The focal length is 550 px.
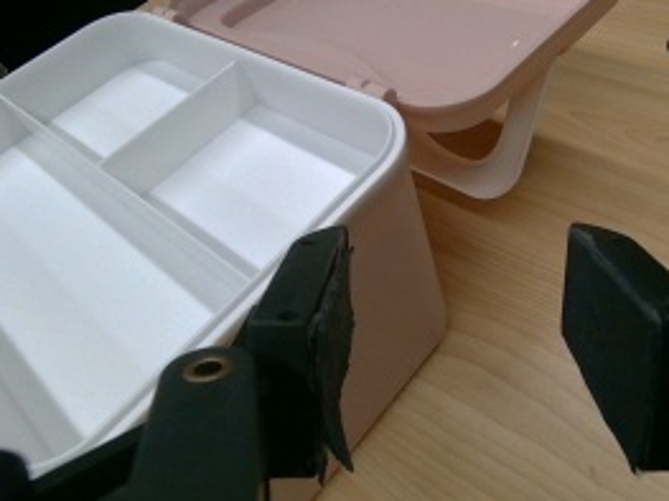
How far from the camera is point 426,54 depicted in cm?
27.0

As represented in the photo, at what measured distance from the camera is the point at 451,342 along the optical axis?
27.9 cm

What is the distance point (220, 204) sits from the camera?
0.759ft

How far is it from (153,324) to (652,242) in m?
0.242

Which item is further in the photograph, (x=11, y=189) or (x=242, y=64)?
(x=11, y=189)

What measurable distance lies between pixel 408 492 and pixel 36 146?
24.4cm

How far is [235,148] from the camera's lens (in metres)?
0.250

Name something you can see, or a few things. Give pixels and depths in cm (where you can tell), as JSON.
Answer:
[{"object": "white handle", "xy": [499, 153]}, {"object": "tray", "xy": [67, 230], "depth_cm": 25.2}]

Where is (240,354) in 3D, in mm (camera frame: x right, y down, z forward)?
(-12, 13, 73)

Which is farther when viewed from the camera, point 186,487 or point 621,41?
point 621,41

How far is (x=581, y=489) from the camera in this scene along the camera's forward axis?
0.724ft

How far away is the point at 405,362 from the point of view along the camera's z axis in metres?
0.256

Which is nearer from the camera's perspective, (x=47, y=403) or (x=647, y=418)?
(x=647, y=418)

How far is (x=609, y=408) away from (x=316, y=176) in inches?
6.31

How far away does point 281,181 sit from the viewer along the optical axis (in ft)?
0.750

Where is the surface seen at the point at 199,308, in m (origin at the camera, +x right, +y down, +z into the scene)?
(-0.046, 0.020, 0.202)

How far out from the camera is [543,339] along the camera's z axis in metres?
0.263

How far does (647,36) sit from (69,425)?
413 millimetres
